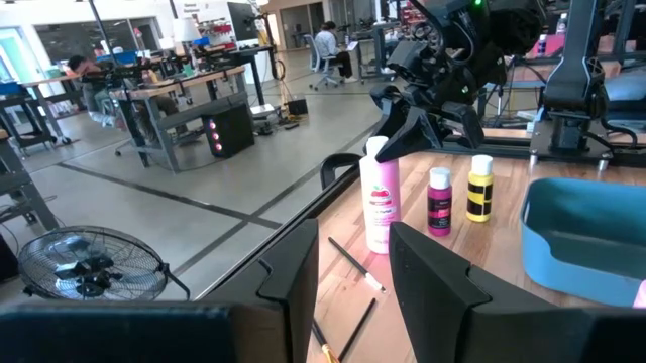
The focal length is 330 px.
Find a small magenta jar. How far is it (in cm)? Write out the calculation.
Pixel: (438, 202)
Edge pixels: (439, 167), (439, 236)
Size in the image = 236 - 167 = 69 px
Physical size ≈ 10.3 cm
Depth = focal length · physical size / size in the image = 330 · 10.3 / 69 = 49.3 cm
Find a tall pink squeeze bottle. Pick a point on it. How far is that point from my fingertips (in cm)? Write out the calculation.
Where the fingertips would meet: pixel (355, 241), depth ≈ 11.0 cm
Tall pink squeeze bottle: pixel (381, 206), depth ≈ 42.6 cm
Ahead = object depth - fingertip depth = 42.6 - 11.0 = 31.6 cm
Right of the fingertips ≈ 6.3 cm
Down from the fingertips ≈ 0.9 cm
Straight-line distance = √(ahead² + right² + down²) = √(31.6² + 6.3² + 0.9²) = 32.2 cm
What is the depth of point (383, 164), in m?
0.406
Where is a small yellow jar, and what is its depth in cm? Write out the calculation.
Pixel: (479, 189)
Edge pixels: (477, 221), (482, 155)
Size in the image = √((482 - 477)² + (221 - 155)²) = 66 px
Physical size ≈ 10.1 cm
Depth = focal length · physical size / size in the image = 330 · 10.1 / 66 = 50.5 cm
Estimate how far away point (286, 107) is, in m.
4.562
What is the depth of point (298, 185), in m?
2.713
